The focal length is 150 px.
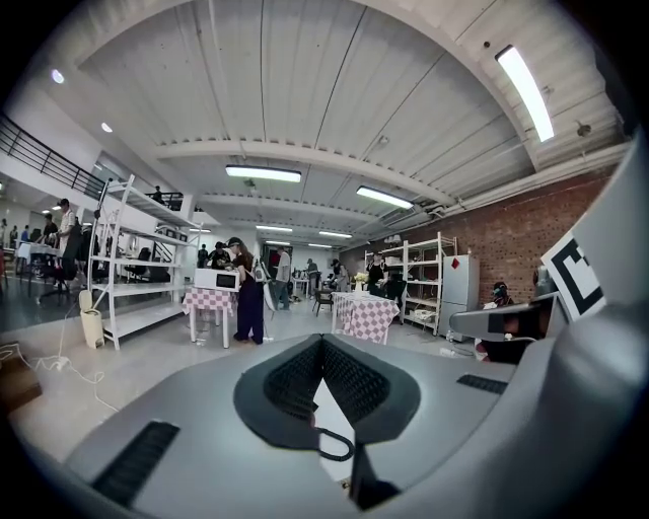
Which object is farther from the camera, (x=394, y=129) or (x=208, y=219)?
(x=208, y=219)

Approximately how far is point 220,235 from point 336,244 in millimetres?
4182

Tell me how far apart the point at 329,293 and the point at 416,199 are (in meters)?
3.06

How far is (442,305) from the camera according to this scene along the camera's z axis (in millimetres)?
2318

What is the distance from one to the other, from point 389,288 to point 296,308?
2.60 m

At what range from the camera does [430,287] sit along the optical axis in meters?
3.12

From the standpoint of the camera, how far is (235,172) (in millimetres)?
2003

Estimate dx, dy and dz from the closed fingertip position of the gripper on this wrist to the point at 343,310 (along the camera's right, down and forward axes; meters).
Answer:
(0.300, 0.588, 1.799)

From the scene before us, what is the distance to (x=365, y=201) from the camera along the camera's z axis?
3.62 meters

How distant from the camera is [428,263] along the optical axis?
282.1 centimetres

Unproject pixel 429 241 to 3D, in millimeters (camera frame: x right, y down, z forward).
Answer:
(2301, -409, 2780)

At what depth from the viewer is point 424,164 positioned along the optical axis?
1.98 metres

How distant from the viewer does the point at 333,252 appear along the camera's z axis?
5.65 m

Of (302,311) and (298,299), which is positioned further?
(298,299)

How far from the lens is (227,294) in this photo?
5.524 ft

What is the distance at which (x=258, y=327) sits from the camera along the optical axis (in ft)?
6.38

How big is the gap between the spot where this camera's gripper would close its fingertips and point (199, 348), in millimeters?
2294

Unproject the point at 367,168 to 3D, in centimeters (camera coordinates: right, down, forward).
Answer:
(75.7, -145.6, 212.6)

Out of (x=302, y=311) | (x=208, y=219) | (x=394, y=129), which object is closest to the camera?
(x=394, y=129)

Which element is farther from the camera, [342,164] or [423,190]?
[423,190]

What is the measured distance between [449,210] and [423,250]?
1256 mm

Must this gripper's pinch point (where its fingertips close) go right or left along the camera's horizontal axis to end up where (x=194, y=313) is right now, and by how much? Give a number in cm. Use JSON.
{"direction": "left", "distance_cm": 163.7}

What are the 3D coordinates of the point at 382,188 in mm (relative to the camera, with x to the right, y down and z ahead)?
(1337, -1548, 2905)

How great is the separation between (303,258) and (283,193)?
96.67 inches

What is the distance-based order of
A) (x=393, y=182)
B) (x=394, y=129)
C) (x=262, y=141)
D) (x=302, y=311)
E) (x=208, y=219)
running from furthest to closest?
(x=208, y=219) → (x=302, y=311) → (x=393, y=182) → (x=262, y=141) → (x=394, y=129)

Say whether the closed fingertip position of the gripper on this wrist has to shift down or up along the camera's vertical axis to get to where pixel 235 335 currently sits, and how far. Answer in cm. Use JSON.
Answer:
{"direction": "down", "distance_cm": 102.4}

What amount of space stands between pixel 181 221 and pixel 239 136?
1.94 meters
